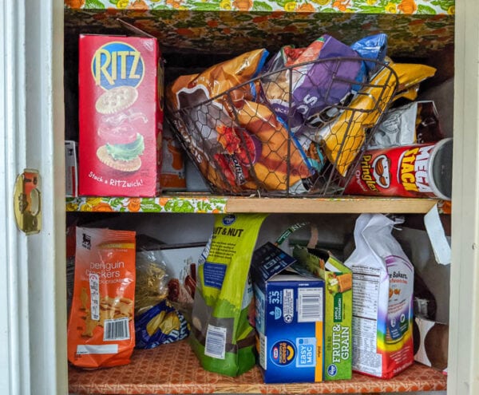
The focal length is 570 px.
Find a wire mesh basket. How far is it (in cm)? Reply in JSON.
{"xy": [285, 127], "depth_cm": 75.7}
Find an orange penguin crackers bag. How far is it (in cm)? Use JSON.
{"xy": [103, 299], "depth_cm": 79.2}
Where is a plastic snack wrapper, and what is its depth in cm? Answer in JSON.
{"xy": [227, 297], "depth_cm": 78.2}
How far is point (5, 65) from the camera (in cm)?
58.8
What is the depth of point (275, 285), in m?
0.763
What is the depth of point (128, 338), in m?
0.800
